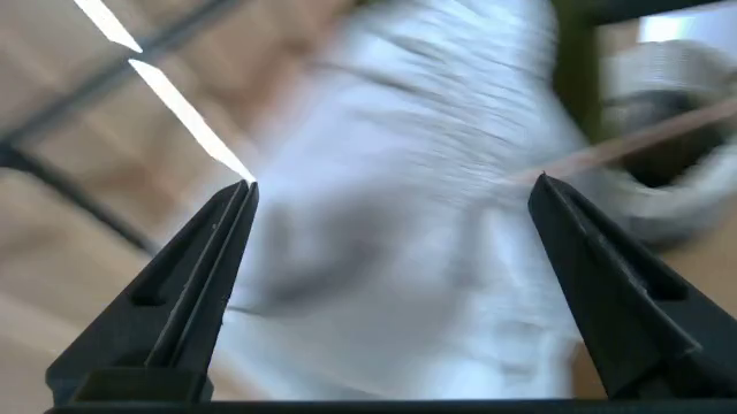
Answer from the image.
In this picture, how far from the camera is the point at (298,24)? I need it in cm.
64.9
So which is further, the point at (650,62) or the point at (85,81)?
point at (650,62)
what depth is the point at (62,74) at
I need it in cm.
51.1
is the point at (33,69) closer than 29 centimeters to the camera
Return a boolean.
false
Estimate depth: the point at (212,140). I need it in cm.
61.9
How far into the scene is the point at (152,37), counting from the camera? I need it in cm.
51.8
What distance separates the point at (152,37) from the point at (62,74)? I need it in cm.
13.0
